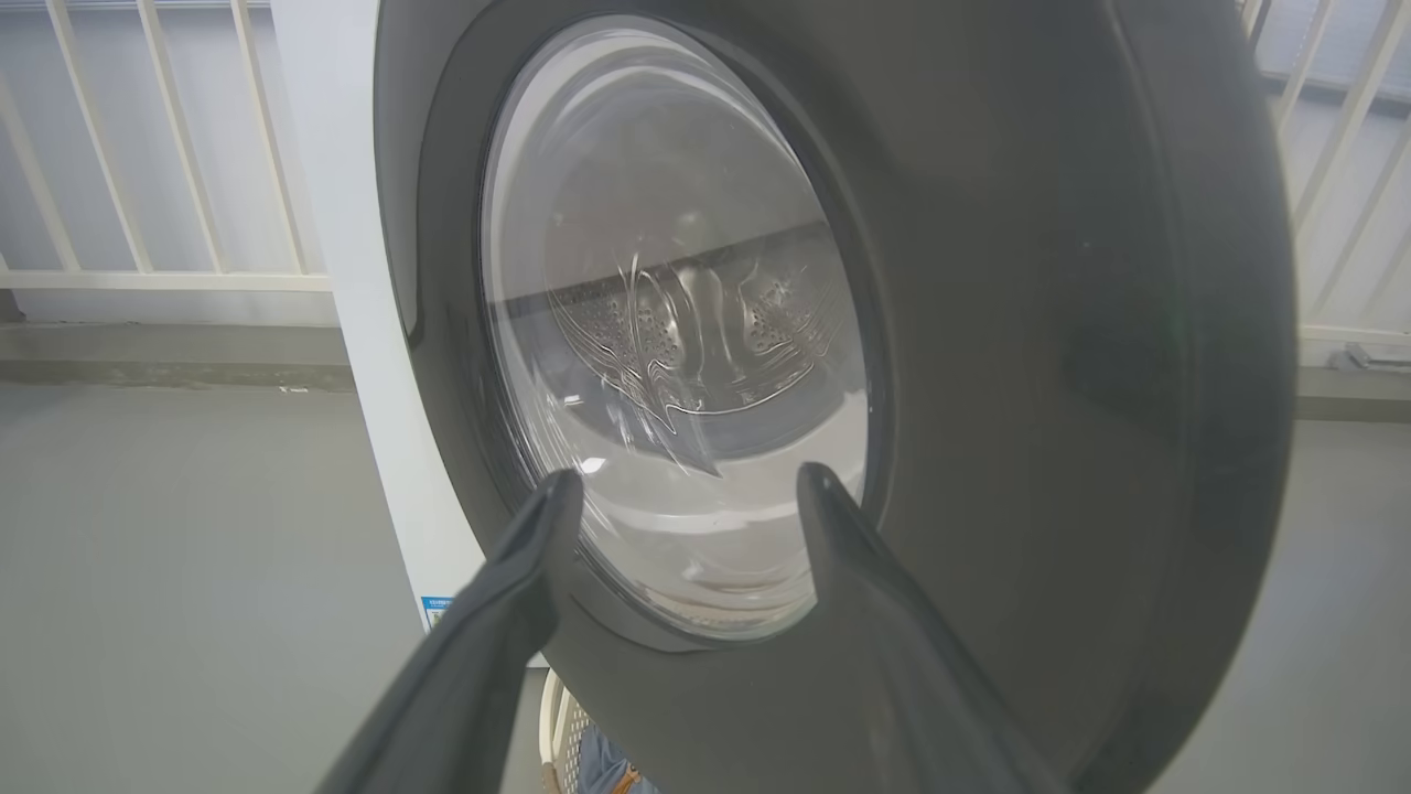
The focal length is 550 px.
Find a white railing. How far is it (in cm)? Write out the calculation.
Position in the image: (261, 282)
Edge pixels: (165, 39), (165, 289)
Apparent span = 289 − 39 = 250 px
Actual span ≈ 51.3 cm
Distance = focal length × actual span / apparent span = 550 × 51.3 / 250 = 112.9 cm
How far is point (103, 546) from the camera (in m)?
0.737
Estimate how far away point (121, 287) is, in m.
1.160
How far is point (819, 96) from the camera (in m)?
0.134
